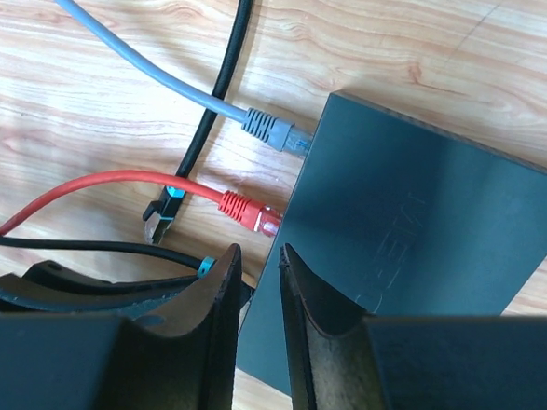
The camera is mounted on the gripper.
**Question:** For this image, is the camera closer to the point at (77, 67) or not, when compared with the point at (485, 103)? Reply YES or NO.
**Answer:** NO.

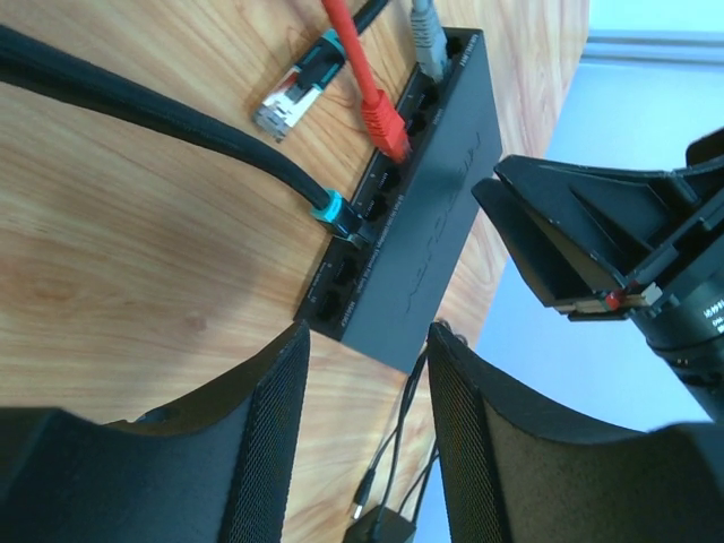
**Question:** For this image, is the camera closer to the point at (329, 109) or not, when compared with the point at (151, 67)? Reply YES or NO.
**Answer:** NO.

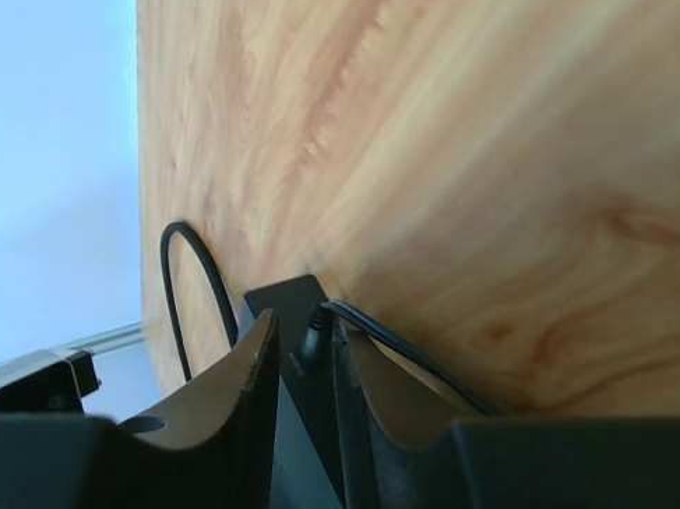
**Question:** For this image, is the camera closer to the point at (423, 106) or not, when compared with the point at (666, 183)? Reply YES or NO.
**Answer:** NO.

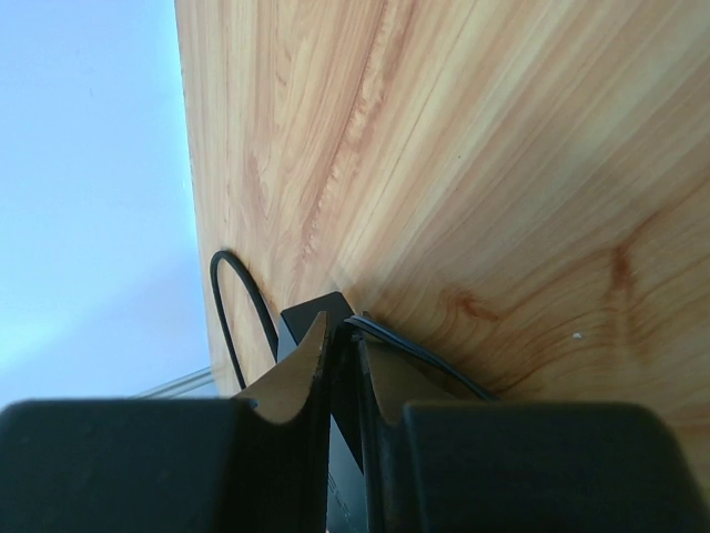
**Question:** For this image, is the camera closer to the point at (572, 158) or not, when compared with the point at (375, 113)? Reply YES or NO.
**Answer:** YES.

